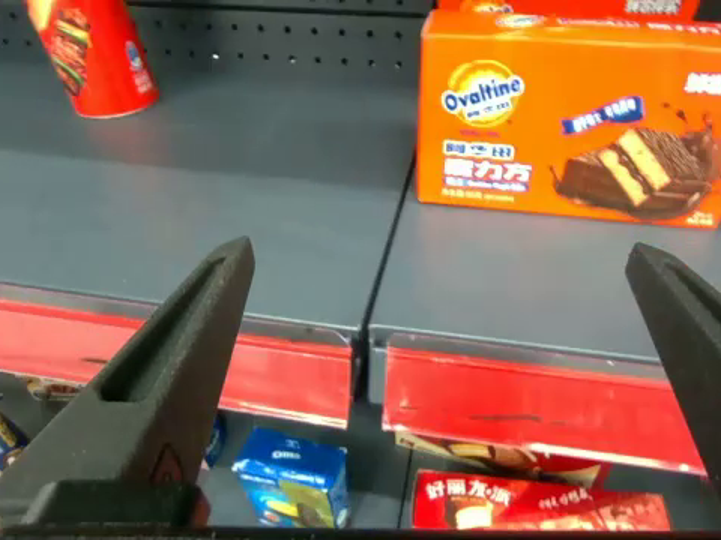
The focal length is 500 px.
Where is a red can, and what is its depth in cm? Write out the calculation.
Position in the image: (86, 27)
Opposite edges: (54, 67), (136, 32)
Span in the image = √((136 - 54)² + (67 - 32)²) = 89 px
True span ≈ 6.3 cm
Distance from the camera = focal length × true span / span in the image = 500 × 6.3 / 89 = 35.4 cm
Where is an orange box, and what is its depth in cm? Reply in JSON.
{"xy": [597, 119], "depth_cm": 26.4}
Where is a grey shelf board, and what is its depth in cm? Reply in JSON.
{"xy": [503, 278], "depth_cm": 26.2}
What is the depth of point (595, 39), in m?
0.239
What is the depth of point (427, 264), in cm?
27.0
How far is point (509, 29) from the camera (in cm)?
24.6
